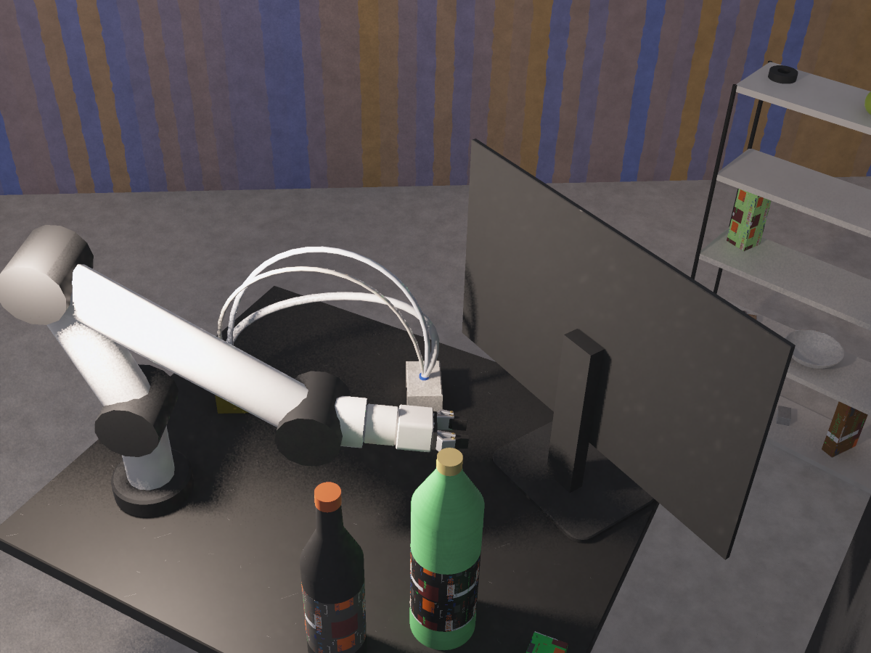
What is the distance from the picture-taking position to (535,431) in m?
1.620

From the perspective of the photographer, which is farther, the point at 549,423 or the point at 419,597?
the point at 549,423

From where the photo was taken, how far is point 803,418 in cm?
294.2

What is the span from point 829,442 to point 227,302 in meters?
1.971

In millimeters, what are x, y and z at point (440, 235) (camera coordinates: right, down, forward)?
(18, -339, 3716)

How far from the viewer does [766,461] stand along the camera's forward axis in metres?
2.819

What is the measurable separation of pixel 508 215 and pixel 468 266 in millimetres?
163

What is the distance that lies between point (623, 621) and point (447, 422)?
1202 millimetres

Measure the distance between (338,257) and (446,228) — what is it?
17.33 inches

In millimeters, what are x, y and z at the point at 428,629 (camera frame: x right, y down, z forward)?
(-9, 390, 1284)

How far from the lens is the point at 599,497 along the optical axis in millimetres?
1510

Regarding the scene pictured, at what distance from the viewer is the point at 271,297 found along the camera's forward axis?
75.25 inches

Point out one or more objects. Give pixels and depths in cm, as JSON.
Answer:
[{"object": "monitor", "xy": [614, 364], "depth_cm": 135.7}]

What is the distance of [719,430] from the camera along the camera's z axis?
1.227 m

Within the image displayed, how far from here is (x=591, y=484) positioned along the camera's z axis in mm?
1530

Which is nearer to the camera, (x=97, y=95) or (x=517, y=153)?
(x=97, y=95)

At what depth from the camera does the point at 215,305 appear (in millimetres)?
3340

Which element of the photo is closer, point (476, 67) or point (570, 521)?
point (570, 521)
